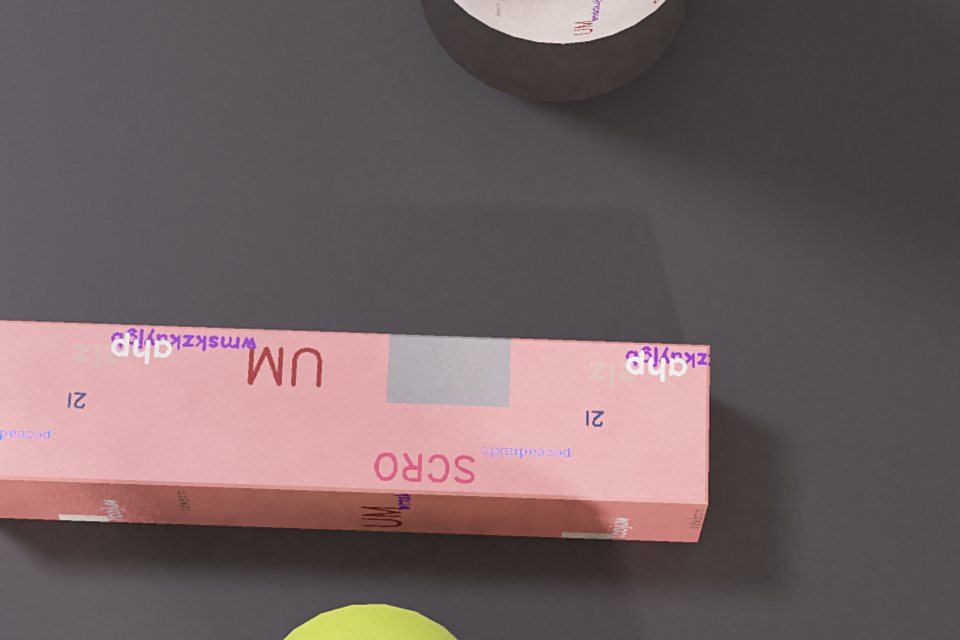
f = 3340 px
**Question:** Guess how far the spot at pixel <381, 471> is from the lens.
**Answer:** 844 mm

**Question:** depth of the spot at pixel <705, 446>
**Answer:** 847 mm

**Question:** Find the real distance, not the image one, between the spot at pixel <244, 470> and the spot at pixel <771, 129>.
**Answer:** 181 mm

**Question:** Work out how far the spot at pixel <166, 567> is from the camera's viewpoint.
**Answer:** 874 mm

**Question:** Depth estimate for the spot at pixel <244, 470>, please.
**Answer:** 843 mm

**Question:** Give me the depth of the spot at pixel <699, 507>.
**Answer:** 846 mm

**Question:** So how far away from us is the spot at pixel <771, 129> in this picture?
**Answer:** 916 mm

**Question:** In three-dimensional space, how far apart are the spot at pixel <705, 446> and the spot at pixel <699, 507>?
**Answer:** 16 mm

